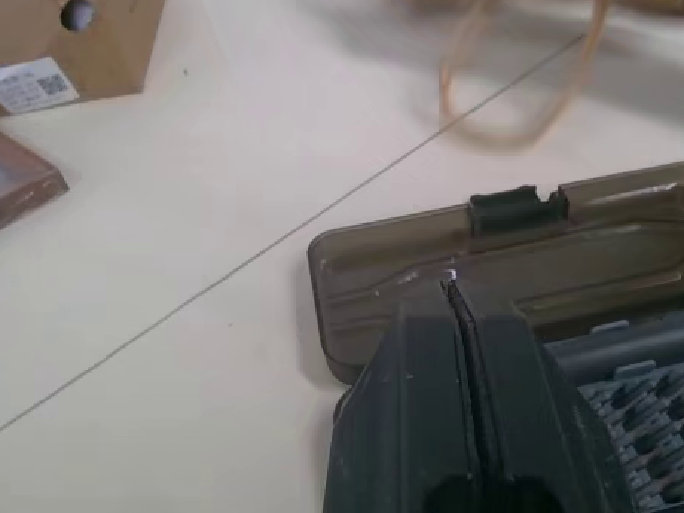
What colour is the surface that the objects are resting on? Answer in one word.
White
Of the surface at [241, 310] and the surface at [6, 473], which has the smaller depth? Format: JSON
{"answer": "surface at [6, 473]"}
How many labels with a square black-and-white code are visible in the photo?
Just one
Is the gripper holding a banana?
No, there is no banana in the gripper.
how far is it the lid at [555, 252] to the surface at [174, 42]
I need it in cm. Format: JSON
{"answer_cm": 37.2}
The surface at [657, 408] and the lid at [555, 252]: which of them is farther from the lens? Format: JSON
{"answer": "lid at [555, 252]"}
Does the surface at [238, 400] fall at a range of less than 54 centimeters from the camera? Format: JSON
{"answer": true}
